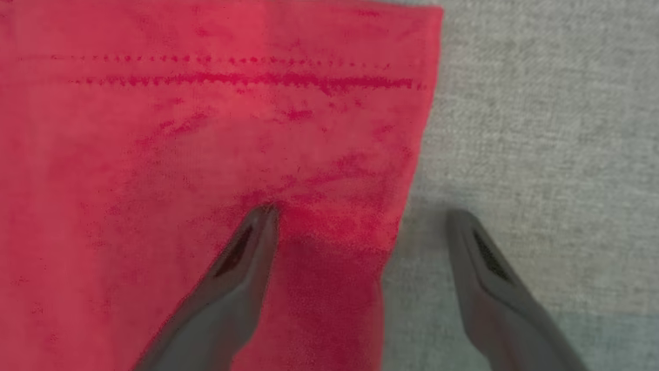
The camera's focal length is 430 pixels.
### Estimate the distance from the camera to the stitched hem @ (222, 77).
It's roughly 112 millimetres from the lens.

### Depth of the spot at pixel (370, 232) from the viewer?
That's 110 millimetres.

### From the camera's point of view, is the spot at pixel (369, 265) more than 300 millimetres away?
No

